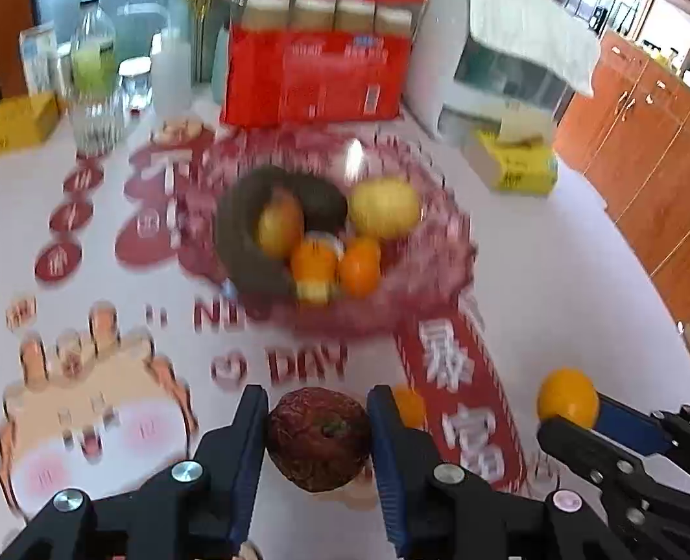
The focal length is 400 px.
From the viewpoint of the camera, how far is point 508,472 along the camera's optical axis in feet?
0.985

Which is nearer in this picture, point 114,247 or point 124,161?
point 114,247

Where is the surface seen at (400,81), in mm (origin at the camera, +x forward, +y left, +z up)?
(575, -93, 314)

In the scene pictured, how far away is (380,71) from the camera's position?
0.539 meters

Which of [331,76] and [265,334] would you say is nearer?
[265,334]

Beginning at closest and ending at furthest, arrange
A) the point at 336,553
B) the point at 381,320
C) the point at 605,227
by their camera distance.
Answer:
the point at 336,553 → the point at 381,320 → the point at 605,227

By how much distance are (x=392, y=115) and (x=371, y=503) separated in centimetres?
56.6

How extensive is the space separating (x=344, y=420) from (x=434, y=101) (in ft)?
1.930

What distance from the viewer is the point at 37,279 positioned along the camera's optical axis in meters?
0.309

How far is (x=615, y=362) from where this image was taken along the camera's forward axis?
1.355 ft

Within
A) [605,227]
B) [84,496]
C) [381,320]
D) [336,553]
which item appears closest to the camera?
[84,496]

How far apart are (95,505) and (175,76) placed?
59.0 cm

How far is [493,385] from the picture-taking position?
0.353m

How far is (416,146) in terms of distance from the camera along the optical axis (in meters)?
0.595

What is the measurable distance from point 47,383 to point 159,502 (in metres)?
0.289

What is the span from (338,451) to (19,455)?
0.939 ft

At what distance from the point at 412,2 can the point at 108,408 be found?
2.137 ft

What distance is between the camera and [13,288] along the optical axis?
0.970 feet

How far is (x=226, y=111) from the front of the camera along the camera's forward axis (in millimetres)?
503

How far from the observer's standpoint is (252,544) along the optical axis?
8.90 inches

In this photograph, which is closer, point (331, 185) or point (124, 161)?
point (331, 185)

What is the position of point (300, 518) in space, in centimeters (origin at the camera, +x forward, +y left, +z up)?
(24.6, 2.9, -17.0)

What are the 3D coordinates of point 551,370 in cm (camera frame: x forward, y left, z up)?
(38.2, -22.5, -9.4)
